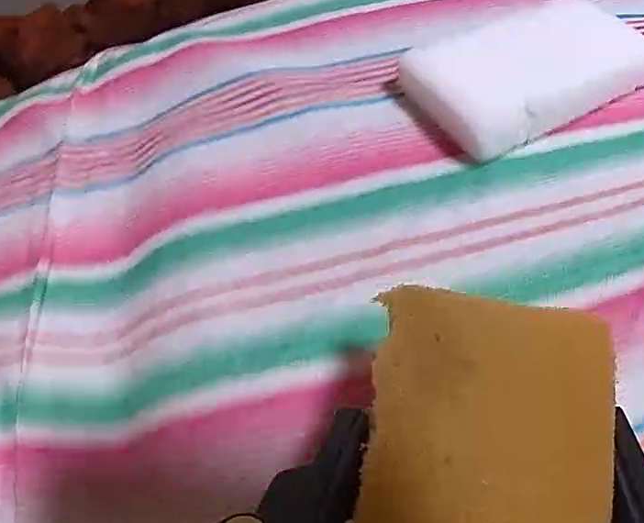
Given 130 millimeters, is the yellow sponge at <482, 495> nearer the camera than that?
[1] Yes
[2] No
1
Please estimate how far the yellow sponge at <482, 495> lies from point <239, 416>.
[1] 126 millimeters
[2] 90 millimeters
2
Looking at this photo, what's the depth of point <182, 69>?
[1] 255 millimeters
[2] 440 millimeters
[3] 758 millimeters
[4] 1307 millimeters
1
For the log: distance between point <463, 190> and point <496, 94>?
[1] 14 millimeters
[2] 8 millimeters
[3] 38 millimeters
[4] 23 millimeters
3
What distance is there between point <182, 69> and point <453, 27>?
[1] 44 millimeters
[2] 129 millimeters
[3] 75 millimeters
2
